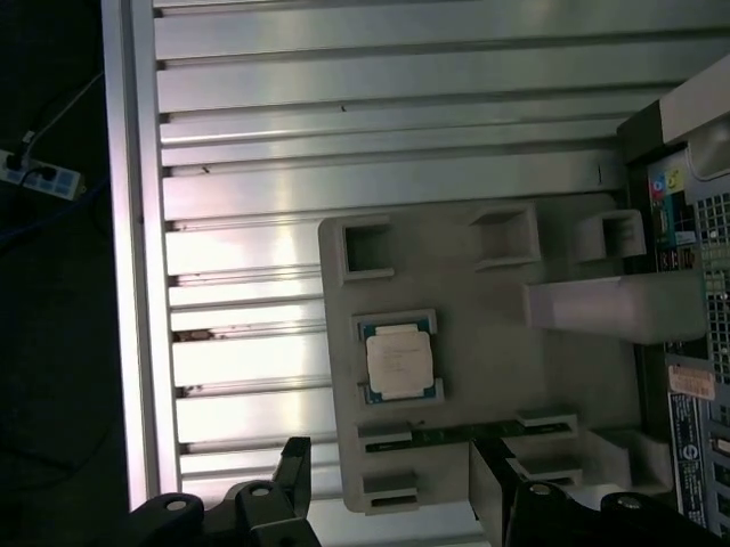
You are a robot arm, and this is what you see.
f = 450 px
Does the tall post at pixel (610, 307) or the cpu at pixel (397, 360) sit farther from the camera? the cpu
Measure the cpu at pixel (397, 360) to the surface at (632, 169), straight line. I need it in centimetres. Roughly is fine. about 21 centimetres
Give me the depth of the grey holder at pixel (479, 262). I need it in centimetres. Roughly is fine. about 31 centimetres
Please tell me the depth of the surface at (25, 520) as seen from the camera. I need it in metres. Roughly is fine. about 1.09 metres
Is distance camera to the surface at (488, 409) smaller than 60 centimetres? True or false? true
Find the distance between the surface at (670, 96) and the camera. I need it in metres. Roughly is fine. about 0.27 metres
